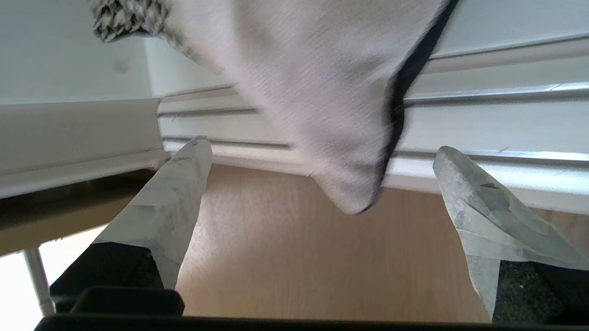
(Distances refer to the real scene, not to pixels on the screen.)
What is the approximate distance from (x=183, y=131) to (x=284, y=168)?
0.204 meters

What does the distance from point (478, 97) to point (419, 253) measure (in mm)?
191

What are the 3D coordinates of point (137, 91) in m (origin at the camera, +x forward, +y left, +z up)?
(0.452, 0.241, 0.116)

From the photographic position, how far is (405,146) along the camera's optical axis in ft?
0.764

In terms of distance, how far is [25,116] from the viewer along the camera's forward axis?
37.2cm

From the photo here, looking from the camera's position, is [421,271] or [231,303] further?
[231,303]

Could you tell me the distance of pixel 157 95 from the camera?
0.472 meters

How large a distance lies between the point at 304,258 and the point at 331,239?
0.068 m

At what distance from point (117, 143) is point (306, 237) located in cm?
32.3

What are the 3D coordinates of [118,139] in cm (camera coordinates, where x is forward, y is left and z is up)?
(45.4, 27.1, 4.2)

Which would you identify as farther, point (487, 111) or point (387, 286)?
point (387, 286)

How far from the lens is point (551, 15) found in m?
0.162

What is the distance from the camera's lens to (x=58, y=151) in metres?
0.402

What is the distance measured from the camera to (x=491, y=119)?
19.1 centimetres

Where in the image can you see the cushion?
(322,105)

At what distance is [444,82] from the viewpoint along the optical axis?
204mm

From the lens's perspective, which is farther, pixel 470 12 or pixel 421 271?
pixel 421 271

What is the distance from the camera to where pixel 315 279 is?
44.0 centimetres
